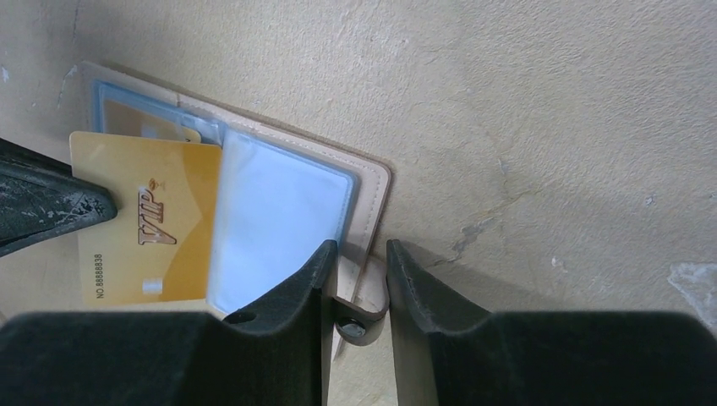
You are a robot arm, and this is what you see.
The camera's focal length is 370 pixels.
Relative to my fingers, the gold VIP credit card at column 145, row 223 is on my left.
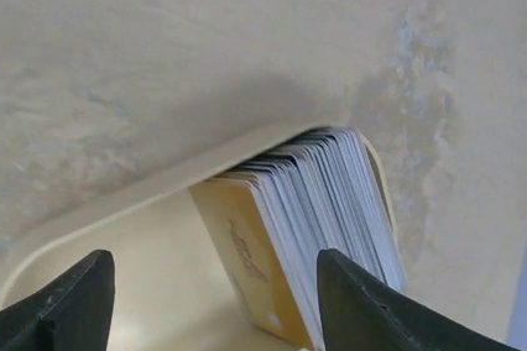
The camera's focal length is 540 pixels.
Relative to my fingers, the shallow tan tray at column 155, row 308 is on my left.
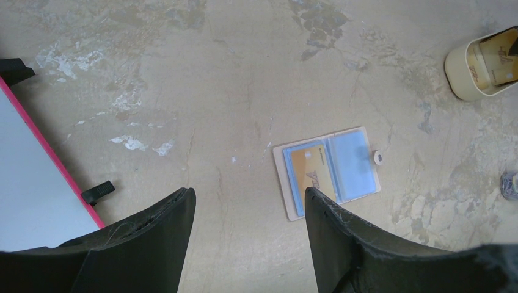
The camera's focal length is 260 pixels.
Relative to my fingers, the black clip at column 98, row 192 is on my left.
